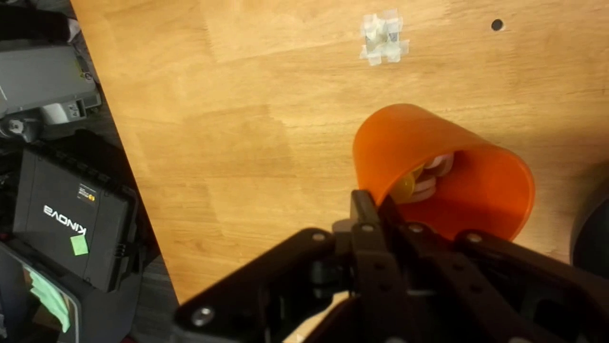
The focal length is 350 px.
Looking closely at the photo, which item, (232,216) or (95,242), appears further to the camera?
(95,242)

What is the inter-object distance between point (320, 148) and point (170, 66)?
0.229m

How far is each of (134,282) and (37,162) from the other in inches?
34.24

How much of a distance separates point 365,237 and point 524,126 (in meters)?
0.281

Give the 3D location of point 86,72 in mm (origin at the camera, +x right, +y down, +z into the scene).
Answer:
(-969, -446, 1543)

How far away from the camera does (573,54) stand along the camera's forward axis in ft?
0.955

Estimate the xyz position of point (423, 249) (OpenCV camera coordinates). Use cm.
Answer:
(3.7, 2.4, 11.1)

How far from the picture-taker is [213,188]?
20.28 inches

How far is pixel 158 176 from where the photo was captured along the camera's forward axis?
0.553 m

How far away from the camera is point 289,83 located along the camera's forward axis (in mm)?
402

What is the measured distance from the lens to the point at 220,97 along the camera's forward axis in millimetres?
448

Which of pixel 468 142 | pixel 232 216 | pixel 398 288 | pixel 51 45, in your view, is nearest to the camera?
pixel 398 288

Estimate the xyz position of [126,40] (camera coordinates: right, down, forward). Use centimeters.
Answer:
(-24.2, -17.9, 47.2)

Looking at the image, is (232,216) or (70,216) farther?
(70,216)

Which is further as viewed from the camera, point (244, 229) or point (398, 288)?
point (244, 229)

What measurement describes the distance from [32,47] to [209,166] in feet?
4.412

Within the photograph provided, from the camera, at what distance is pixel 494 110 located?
33.0 centimetres

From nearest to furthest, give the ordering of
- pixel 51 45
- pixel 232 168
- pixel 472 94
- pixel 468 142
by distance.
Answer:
pixel 468 142, pixel 472 94, pixel 232 168, pixel 51 45

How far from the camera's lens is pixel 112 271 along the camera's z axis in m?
1.444

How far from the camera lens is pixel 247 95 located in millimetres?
430

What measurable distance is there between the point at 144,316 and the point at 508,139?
8.346 ft

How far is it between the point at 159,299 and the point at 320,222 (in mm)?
2052

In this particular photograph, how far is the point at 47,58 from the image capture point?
4.566 ft
